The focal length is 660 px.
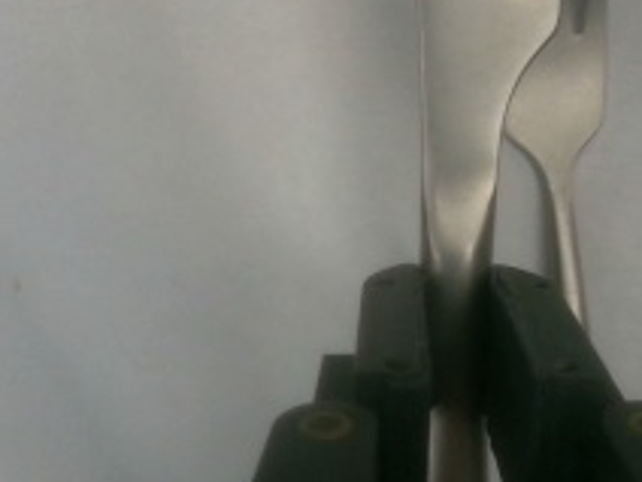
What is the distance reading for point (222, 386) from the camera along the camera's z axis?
0.146 m

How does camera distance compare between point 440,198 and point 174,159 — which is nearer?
point 440,198

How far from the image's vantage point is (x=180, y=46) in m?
0.151

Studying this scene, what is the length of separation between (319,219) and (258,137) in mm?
22

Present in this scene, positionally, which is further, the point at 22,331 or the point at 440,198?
the point at 22,331

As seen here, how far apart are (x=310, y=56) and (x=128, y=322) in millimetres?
71

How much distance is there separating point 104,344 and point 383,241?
6.5 centimetres

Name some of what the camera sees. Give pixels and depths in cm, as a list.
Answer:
- silver fork (558,92): 13.7 cm
- knife (461,92): 9.0 cm

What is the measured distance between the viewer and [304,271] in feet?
0.472

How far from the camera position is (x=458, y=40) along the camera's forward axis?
90 millimetres

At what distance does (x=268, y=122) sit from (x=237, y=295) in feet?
0.125

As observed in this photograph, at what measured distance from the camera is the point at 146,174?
0.151m

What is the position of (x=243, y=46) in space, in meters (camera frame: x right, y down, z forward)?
(-0.016, -0.042, 0.149)

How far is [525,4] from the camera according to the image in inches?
3.54

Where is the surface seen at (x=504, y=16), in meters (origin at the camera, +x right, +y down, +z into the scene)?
(0.025, -0.031, 0.090)

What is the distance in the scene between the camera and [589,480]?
0.216 ft

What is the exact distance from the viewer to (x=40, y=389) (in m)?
0.152
